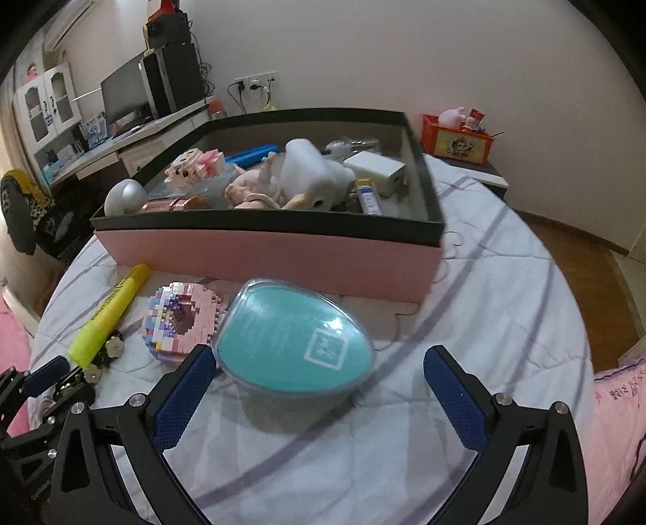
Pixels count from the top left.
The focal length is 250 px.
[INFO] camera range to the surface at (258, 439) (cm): 10
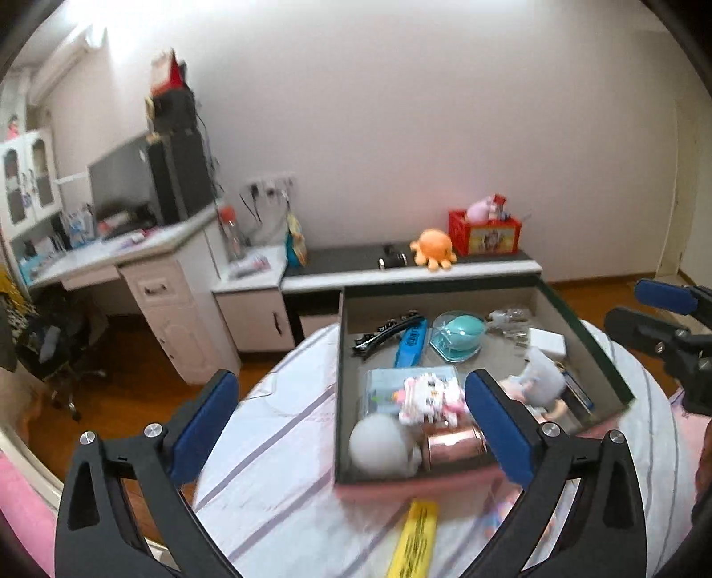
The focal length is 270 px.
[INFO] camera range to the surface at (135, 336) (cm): 148
